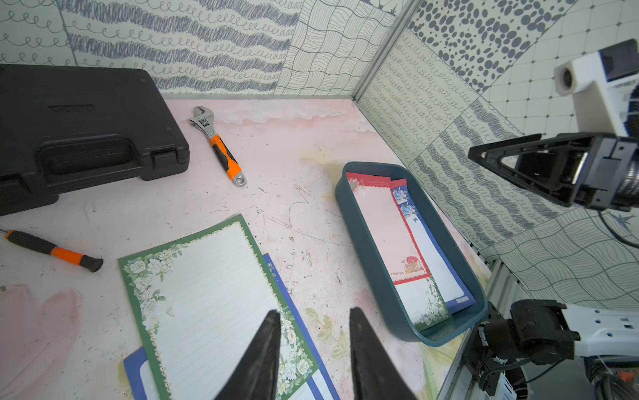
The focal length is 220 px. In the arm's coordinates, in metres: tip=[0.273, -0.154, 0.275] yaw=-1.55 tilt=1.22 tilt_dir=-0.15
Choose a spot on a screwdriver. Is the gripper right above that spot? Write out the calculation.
Screwdriver: pixel (52, 250)
Spot straight below the gripper: (230, 374)
Offset right in the picture: about -0.225 m
Offset up in the picture: about 0.100 m
Picture right, in the arm's axes = (cos(yaw), sin(yaw)) = (cos(-1.55), sin(-1.55)) = (0.021, -1.000)
Picture up, in the arm's axes = (-sin(yaw), cos(yaw)) = (1.000, 0.021)
Move = offset right * picture right + offset up * picture up = -0.225 * (0.021, -1.000) + 0.100 * (1.000, 0.021) = (0.095, 0.227) m
New position = tip + move = (0.273, -0.154) + (0.095, 0.227) = (0.368, 0.073) m
Length of the move = sqrt(0.095^2 + 0.227^2) = 0.246 m
Lined up (within 0.02 m)? 0.246 >= 0.02, so no
